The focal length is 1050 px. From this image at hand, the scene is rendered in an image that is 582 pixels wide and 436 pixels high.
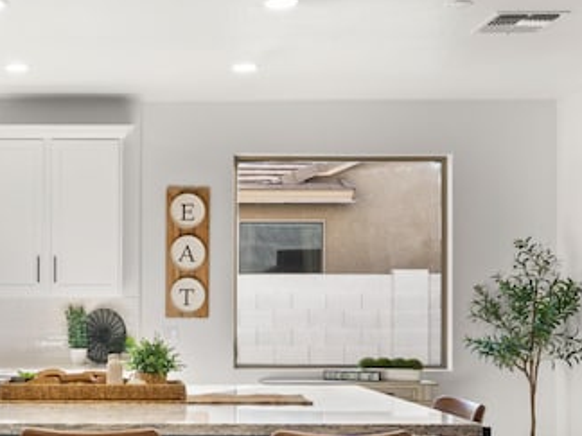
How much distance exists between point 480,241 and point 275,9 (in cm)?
308

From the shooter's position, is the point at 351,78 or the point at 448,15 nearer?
the point at 448,15

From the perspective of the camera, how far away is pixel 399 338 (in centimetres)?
771

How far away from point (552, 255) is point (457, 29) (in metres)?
2.49

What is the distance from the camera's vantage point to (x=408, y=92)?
291 inches

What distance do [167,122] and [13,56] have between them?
168cm

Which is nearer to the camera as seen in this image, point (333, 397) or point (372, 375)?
point (333, 397)

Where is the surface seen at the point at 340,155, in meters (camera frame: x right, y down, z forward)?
(0.32, -0.43, 7.56)

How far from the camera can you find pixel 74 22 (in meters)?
5.22

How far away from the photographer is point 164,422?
3.55 metres

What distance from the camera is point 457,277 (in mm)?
7611

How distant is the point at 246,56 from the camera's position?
608 cm

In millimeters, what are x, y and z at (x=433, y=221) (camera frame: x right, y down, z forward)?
(973, 35, 7761)

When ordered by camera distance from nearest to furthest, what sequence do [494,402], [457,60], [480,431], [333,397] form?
[480,431] < [333,397] < [457,60] < [494,402]

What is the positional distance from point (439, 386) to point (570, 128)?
196cm

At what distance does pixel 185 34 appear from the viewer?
5.55 metres

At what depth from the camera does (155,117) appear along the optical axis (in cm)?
737

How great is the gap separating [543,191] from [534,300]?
1.00 metres

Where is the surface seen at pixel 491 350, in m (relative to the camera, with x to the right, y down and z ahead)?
(1.26, 0.87, 7.10)

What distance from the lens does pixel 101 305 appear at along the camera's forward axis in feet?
23.7

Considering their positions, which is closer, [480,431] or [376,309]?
[480,431]

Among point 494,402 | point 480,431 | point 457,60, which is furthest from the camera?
point 494,402

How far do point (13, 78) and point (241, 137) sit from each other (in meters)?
1.73
